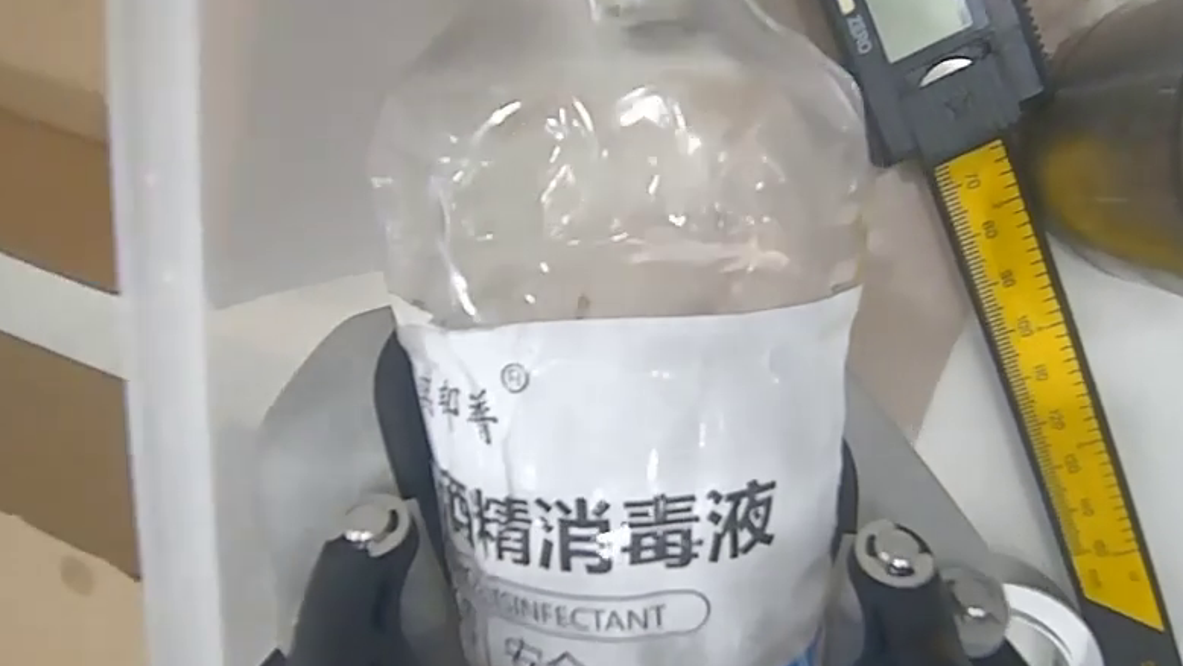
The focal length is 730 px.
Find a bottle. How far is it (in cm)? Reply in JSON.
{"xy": [621, 174], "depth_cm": 8.2}
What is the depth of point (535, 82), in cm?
8.3
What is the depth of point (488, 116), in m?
0.08
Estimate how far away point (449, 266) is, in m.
0.09
